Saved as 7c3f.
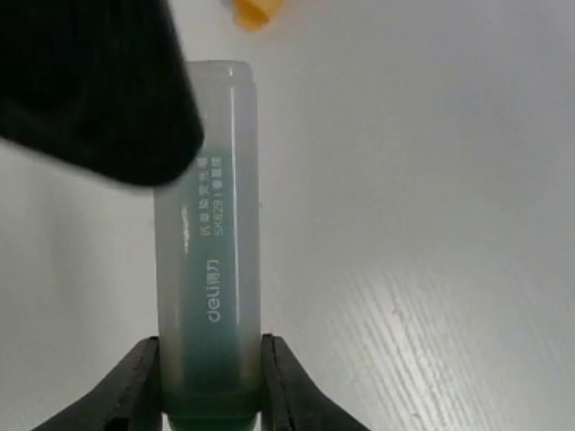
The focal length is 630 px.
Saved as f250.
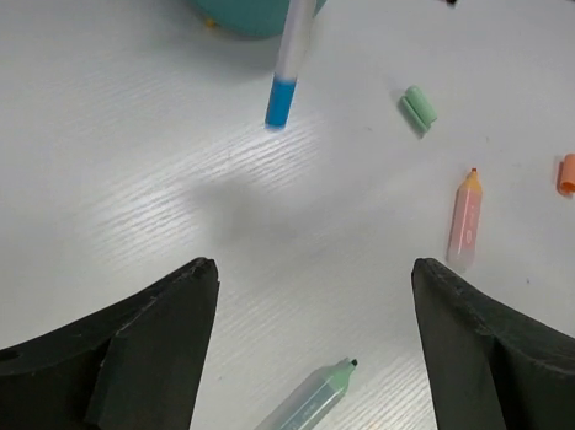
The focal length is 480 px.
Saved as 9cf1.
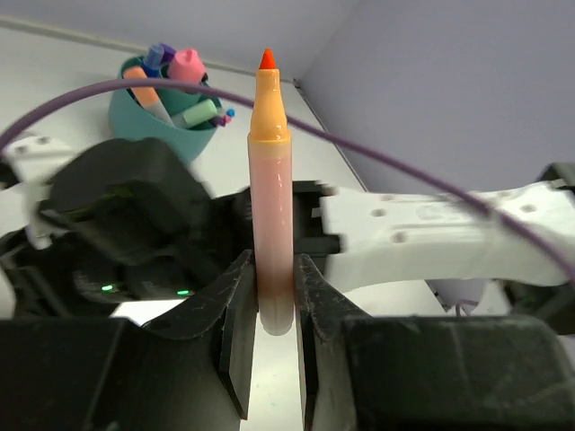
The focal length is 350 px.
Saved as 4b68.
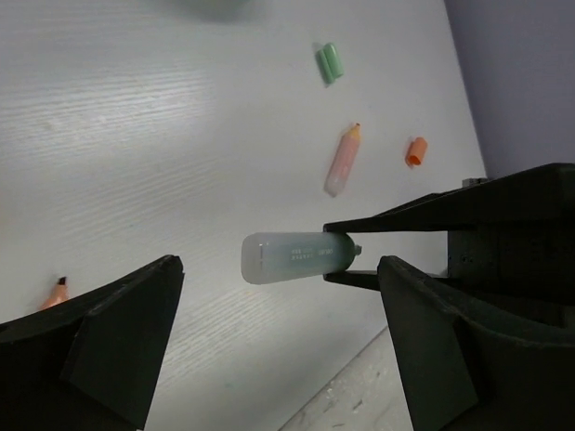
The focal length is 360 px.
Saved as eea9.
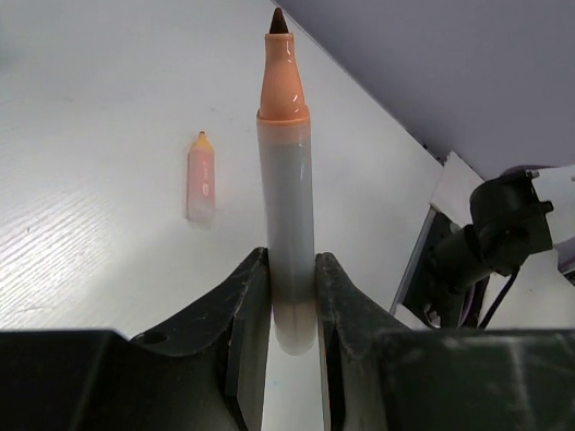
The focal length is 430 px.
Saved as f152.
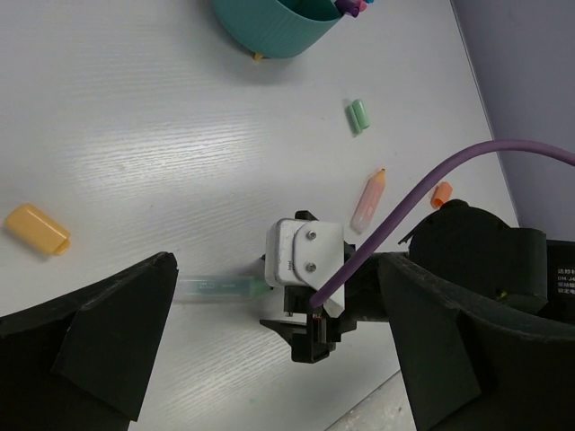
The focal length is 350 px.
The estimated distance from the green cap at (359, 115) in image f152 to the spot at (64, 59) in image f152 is 33.8cm.
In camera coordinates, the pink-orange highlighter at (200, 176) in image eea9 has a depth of 38.5cm.
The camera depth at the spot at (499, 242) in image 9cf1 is 22.3cm.
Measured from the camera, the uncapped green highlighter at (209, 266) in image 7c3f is 13.4cm away.
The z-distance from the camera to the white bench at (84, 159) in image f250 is 36.3cm.
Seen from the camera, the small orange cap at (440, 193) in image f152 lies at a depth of 55.1cm.
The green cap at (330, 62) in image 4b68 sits 43.5cm from the camera.
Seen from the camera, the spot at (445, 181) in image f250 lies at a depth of 45.6cm.
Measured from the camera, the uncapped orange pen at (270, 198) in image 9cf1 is 11.3cm away.
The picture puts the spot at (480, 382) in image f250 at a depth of 8.0cm.
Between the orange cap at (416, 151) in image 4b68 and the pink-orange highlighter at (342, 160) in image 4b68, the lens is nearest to the pink-orange highlighter.
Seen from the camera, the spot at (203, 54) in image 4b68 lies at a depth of 34.5cm.
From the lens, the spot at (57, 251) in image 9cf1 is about 25.2cm away.
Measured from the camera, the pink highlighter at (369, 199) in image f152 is 46.6cm away.
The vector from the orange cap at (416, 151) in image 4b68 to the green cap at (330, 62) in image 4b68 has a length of 19.2cm.
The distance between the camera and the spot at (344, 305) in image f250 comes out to 39.0cm.
